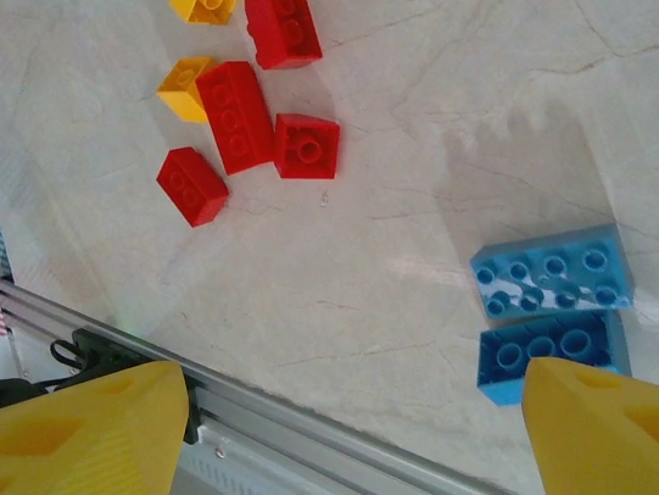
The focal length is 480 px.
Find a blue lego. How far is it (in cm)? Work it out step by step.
Pixel: (576, 270)
Edges: (480, 290), (627, 264)
Apparent size = √((627 − 480)² + (290 − 264)²) = 149 px
True size ≈ 6.4 cm
Depth = focal length × true size ÷ apparent size = 480 × 6.4 ÷ 149 = 20.6 cm
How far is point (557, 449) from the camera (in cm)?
7.9
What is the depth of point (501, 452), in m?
0.27
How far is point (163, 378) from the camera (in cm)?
8.4
